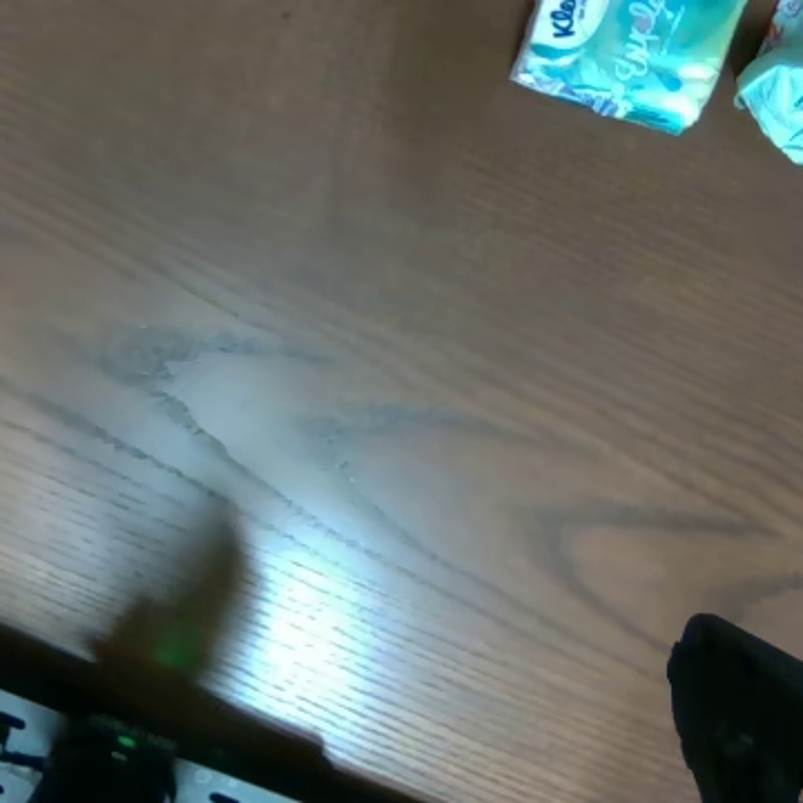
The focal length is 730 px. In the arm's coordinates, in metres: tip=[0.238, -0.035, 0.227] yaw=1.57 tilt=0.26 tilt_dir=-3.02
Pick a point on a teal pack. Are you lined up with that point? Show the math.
Teal pack: pixel (634, 52)
Spot straight below the gripper: (328, 375)
Error right in the image ≈ 0.112 m
Error up in the image ≈ 0.129 m
Image right, in the arm's axes = (cos(yaw), sin(yaw)) = (cos(1.57), sin(1.57)) = (0.001, 1.000)
Image up, in the arm's axes = (-sin(yaw), cos(yaw)) = (-1.000, 0.001)
Move = error right × image right + error up × image up = 0.112 × (0.001, 1.000) + 0.129 × (-1.000, 0.001) = (-0.129, 0.112) m
New position = tip + move = (0.238, -0.035) + (-0.129, 0.112) = (0.109, 0.077) m
Length of the move = √((-0.129)² + 0.112²) = 0.171 m
Lined up (within 0.02 m)? 0.171 ≥ 0.02, so no
